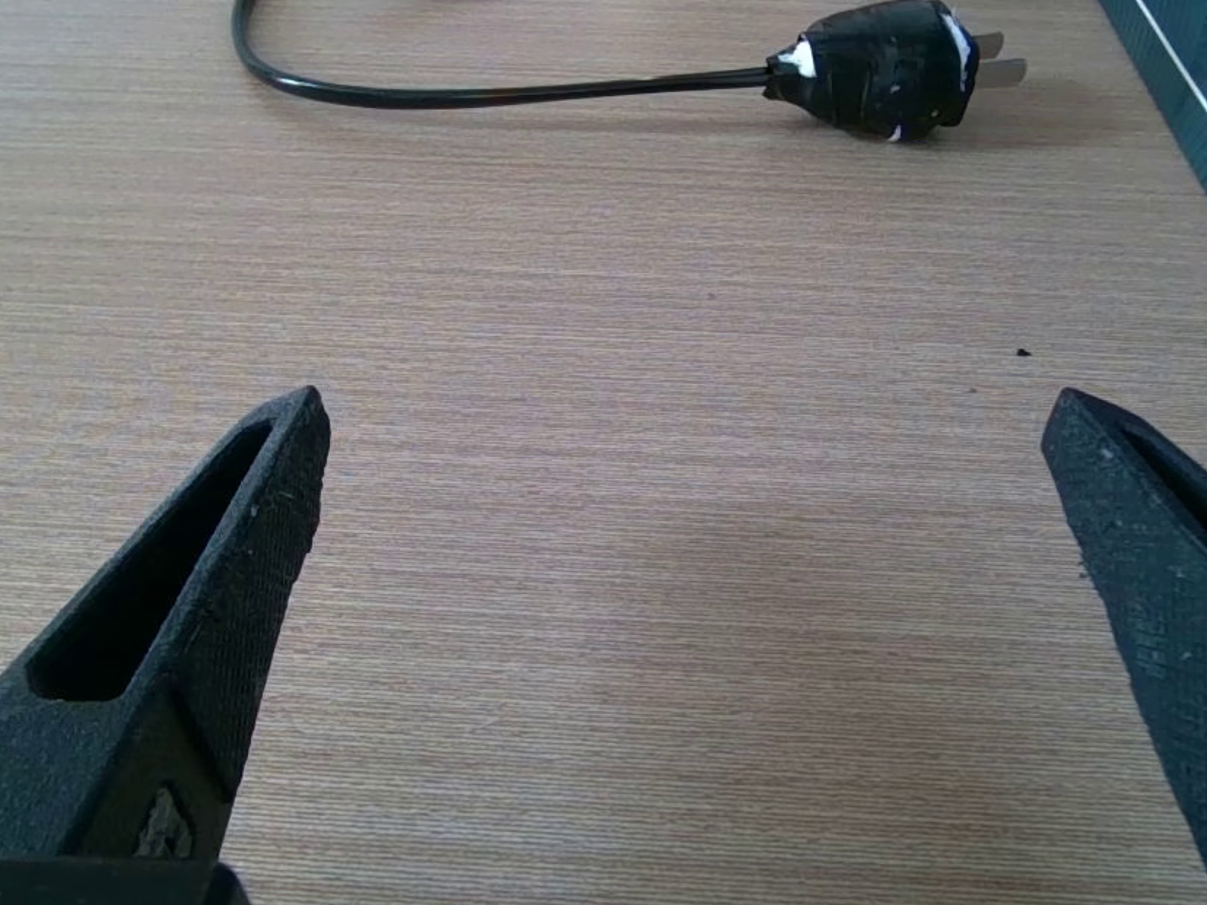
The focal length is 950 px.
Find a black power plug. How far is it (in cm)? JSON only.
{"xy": [879, 69], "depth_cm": 21.3}
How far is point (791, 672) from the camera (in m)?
0.13
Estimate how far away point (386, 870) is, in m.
0.12
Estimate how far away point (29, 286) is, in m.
0.19
